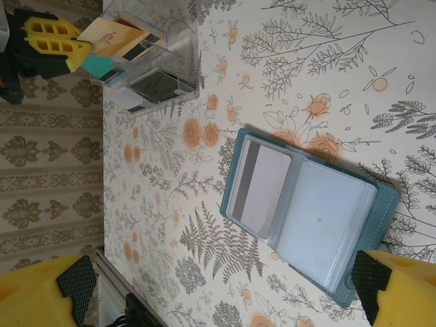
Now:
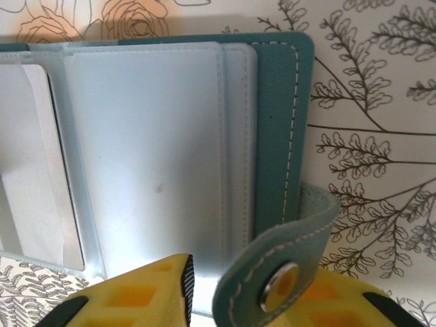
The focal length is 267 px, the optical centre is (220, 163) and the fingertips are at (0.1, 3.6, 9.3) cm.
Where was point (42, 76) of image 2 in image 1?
[289, 161]
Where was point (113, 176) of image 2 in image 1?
[301, 208]
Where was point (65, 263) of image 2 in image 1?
[259, 232]
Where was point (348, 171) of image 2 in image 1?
[397, 230]
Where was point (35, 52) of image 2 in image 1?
[289, 151]
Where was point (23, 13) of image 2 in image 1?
[278, 129]
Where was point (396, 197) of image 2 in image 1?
[416, 247]
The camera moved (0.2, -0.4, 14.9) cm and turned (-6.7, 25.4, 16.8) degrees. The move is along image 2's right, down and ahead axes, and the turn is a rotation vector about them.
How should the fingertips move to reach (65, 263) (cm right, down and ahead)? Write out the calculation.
In image 1: (259, 232)
Lens distortion: small
Corrected for the turn = (259, 232) rotated by (6.7, -25.4, -16.8) degrees = (154, 204)
Parallax in x = 154 - 65 = 89 px
Pixels from centre = 154 - 220 = -66 px
Depth = (focal length × move right - pixels from centre × move ahead) / parallax = (267 × 0.2 - (-66) × 14.9) / 89 = (53.4 - (-983.4)) / 89 = 1036.8 / 89 = 11.6 cm
Right of the camera = (x - centre x) × depth / focal length = (65 - 220) × 11.6 / 267 = -6.7 cm
Down from the camera = (y - centre y) × depth / focal length = (263 - 163) × 11.6 / 267 = 4.3 cm
From the fingertips = (right, down, depth) - fingertips = (-6.7, 4.3, 11.6) - (0.1, 3.6, 9.3) = (-6.8, 0.7, 2.3) cm
Is that point where the fingertips would close? no
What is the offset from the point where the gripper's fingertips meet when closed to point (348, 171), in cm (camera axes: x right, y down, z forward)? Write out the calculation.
In image 1: (397, 230)
Lens distortion: too large to triangulate
Estimated depth ≈ 7.6 cm
Right of the camera = (x - centre x) × depth / focal length = (348 - 220) × 7.6 / 267 = 3.6 cm
Down from the camera = (y - centre y) × depth / focal length = (171 - 163) × 7.6 / 267 = 0.2 cm
From the fingertips = (right, down, depth) - fingertips = (3.6, 0.2, 7.6) - (0.1, 3.6, 9.3) = (3.5, -3.4, -1.7) cm
Is that point where the fingertips would close? no
